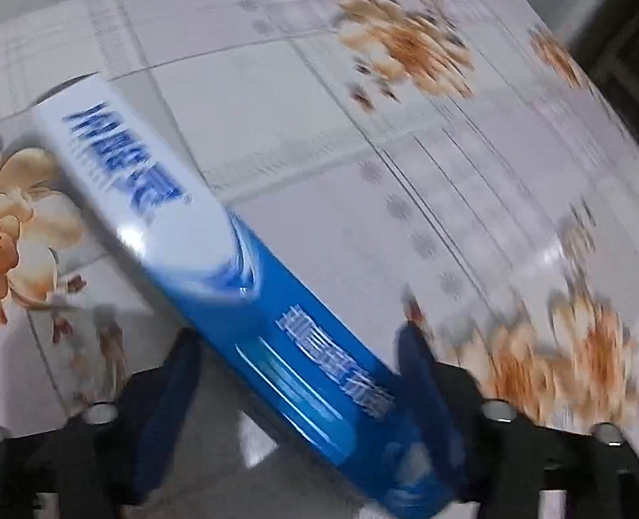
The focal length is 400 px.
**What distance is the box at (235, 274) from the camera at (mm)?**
118mm.

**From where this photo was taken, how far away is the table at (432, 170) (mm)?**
230mm.

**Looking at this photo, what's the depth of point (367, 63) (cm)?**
25.4cm.

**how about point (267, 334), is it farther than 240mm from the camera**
No.

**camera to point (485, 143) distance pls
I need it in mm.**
258mm.

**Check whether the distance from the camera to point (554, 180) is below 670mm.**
Yes.

